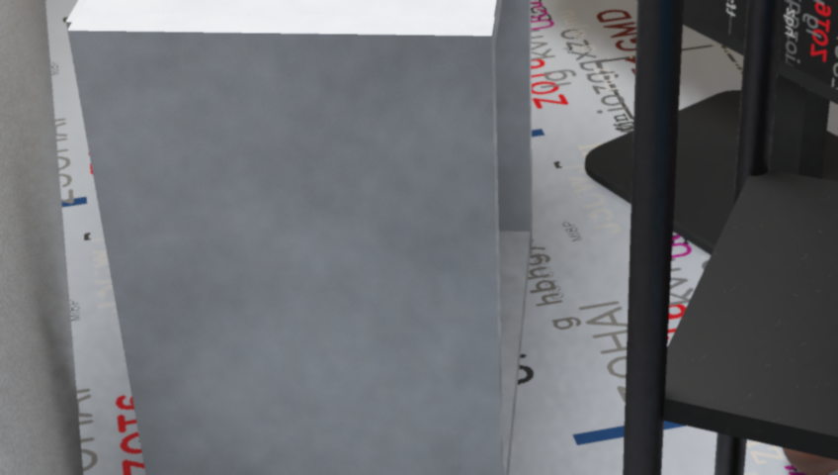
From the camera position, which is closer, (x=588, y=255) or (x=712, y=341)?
(x=712, y=341)

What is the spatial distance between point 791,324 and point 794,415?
59 millimetres

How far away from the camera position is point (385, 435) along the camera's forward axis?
919 millimetres

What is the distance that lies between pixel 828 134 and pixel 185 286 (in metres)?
0.587

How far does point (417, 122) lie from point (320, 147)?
4.9 centimetres

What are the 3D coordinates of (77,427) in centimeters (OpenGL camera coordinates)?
(-20.3, -11.3, -103.5)

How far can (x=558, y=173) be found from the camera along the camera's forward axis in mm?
1267

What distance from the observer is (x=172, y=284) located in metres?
0.877

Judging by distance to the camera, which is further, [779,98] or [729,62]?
[729,62]

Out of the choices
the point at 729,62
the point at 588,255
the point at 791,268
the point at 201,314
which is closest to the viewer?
the point at 791,268

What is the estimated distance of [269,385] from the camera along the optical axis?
908mm

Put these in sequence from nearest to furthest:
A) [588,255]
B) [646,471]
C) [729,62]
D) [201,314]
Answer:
[646,471], [201,314], [588,255], [729,62]

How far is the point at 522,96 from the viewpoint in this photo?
1116mm

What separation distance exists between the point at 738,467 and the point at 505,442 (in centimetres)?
13.8

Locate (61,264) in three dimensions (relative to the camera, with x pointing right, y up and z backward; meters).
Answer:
(-0.234, -0.018, -1.138)

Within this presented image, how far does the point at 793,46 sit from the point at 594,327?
230 mm

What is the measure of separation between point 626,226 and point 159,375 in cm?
41.4

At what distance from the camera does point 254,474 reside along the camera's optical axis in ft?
3.101

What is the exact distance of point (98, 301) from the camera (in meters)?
1.161

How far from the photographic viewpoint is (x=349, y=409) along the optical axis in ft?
2.990

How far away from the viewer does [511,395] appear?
1.034 m

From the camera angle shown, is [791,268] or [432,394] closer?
[791,268]

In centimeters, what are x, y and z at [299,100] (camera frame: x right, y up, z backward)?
(-5.5, 6.4, -80.8)
